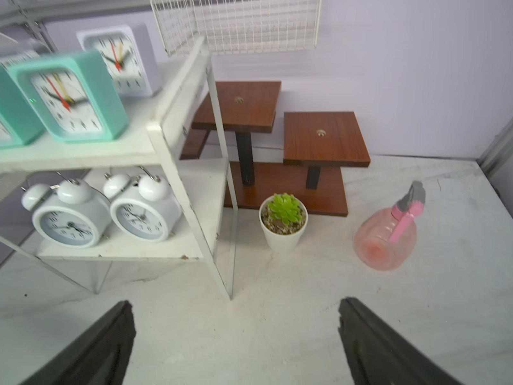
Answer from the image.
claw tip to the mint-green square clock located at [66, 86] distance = 195 mm
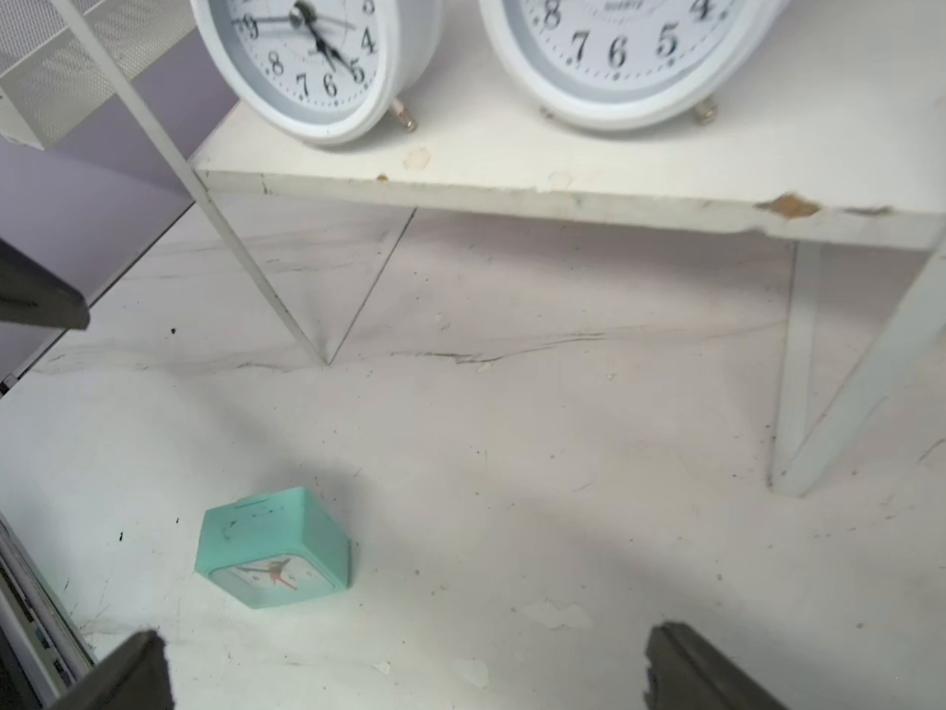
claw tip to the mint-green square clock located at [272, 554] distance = 162 mm
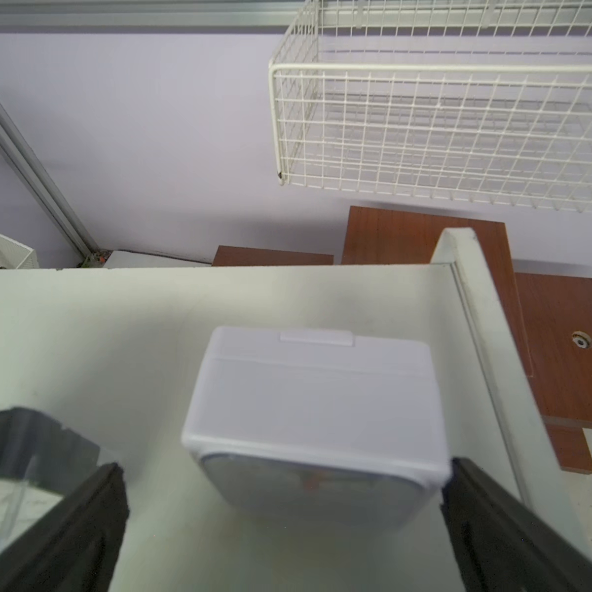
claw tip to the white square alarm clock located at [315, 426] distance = 32 mm
